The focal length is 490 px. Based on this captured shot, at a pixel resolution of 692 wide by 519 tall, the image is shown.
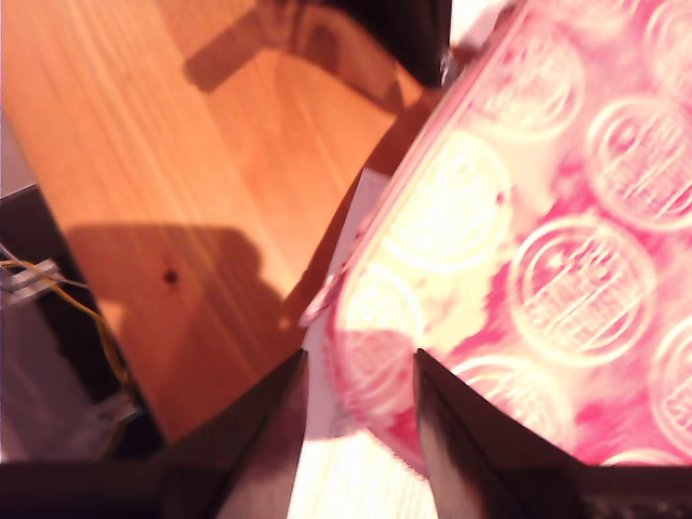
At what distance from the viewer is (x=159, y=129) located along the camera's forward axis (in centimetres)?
24.3

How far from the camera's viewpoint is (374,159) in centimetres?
26.6

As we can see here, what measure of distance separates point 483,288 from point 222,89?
0.17 metres

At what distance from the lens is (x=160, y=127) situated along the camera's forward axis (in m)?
0.24

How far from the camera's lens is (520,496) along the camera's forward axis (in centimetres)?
6.8

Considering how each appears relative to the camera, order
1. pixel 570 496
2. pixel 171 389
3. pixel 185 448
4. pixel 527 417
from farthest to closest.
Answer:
1. pixel 171 389
2. pixel 527 417
3. pixel 185 448
4. pixel 570 496

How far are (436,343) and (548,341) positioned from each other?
0.04 m

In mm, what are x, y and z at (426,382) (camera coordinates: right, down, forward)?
(17, 27, 112)

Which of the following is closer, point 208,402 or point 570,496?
point 570,496

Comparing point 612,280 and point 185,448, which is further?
point 612,280

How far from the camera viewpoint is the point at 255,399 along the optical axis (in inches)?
3.95

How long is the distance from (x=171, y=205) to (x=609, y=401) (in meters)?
0.21

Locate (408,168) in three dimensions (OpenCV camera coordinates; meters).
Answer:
(0.020, -0.034, 0.176)

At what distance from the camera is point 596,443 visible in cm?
17.4

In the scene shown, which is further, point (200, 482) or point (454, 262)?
point (454, 262)

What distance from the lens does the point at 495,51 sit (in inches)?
7.32

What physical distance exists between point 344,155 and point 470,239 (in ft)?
0.36

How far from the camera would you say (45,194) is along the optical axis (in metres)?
0.23

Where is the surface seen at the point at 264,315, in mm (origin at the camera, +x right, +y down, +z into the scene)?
(-44, 26, 243)

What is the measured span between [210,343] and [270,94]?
131 millimetres

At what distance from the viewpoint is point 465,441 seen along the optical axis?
0.09m

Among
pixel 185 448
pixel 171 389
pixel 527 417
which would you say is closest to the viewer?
pixel 185 448

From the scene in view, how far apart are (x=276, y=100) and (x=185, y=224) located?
0.08 metres
